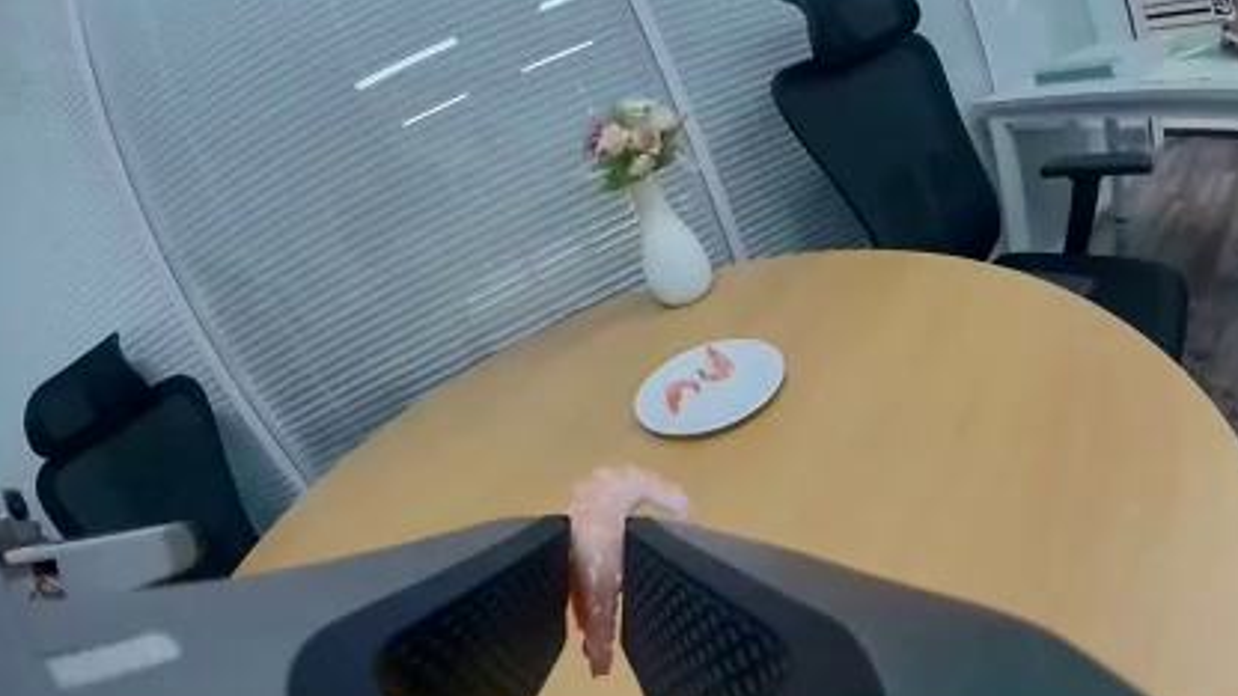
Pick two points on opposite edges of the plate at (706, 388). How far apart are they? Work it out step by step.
Physical size ≈ 15.4 cm
Opposite edges: (634, 412), (784, 362)
Size in the image = sqrt((784 - 634)^2 + (412 - 362)^2) = 158 px
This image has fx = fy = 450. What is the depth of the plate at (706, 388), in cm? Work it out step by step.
Depth = focal length * physical size / size in the image = 450 * 15.4 / 158 = 43.9 cm
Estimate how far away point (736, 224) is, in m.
0.953
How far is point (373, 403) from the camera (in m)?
0.889
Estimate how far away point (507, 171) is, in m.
0.846
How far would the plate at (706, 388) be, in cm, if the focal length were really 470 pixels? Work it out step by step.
Depth = focal length * physical size / size in the image = 470 * 15.4 / 158 = 45.8 cm
